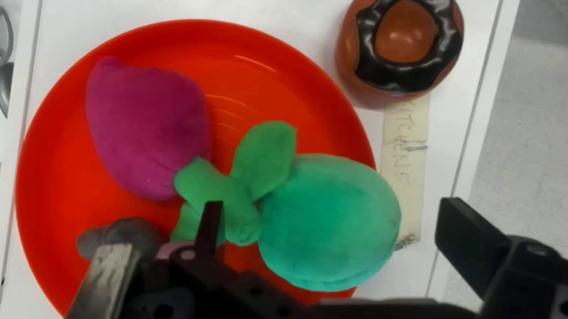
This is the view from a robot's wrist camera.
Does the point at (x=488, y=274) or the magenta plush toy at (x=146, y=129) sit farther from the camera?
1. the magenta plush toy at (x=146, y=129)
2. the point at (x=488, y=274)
1
